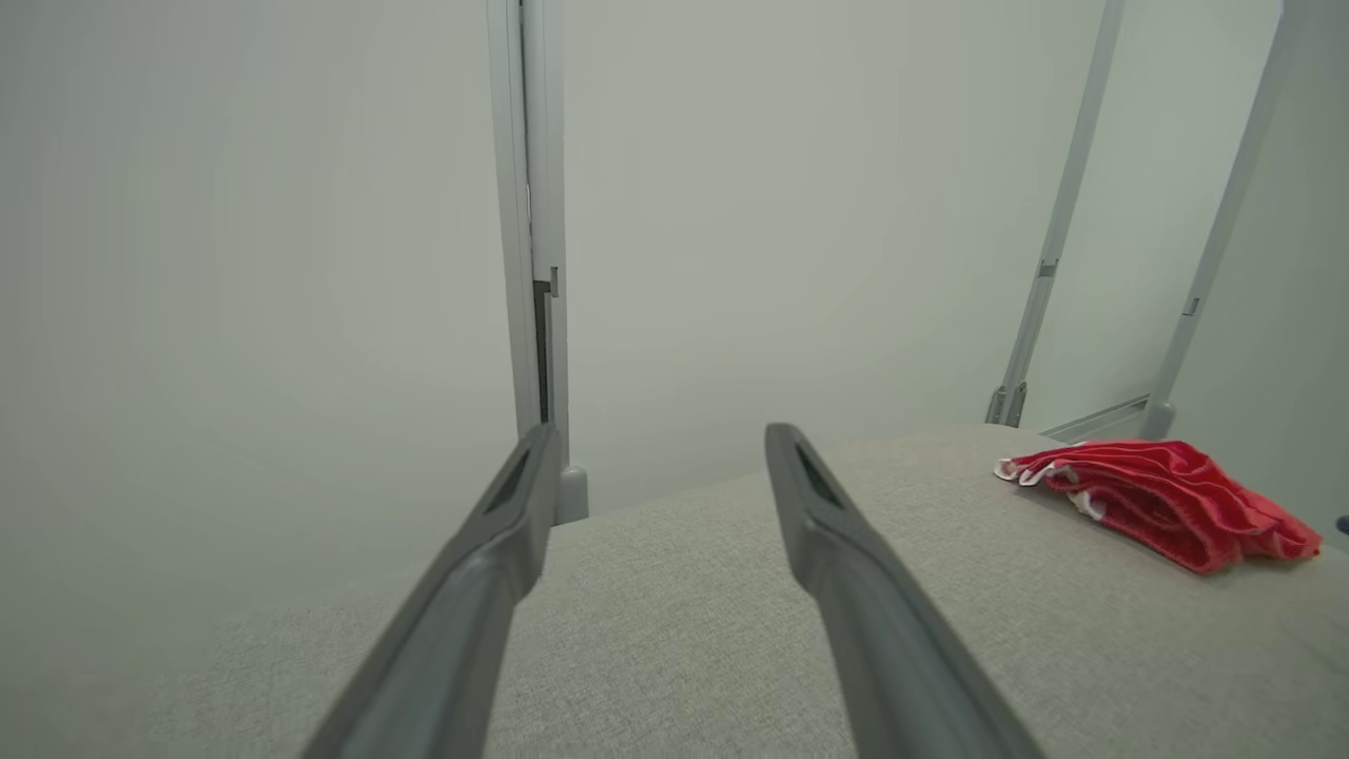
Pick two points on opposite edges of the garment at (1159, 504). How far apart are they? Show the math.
True size ≈ 7.6 cm
Opposite edges: (1141, 542), (1189, 445)
Size in the image = sqrt((1189 - 1141)^2 + (542 - 445)^2) = 108 px
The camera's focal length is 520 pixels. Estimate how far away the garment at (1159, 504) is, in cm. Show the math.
Depth = focal length * true size / size in the image = 520 * 7.6 / 108 = 36.6 cm
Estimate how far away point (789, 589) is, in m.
0.306
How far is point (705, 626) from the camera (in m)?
0.277
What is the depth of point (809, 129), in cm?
68.4
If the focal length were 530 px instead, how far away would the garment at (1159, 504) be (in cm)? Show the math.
Depth = focal length * true size / size in the image = 530 * 7.6 / 108 = 37.3 cm
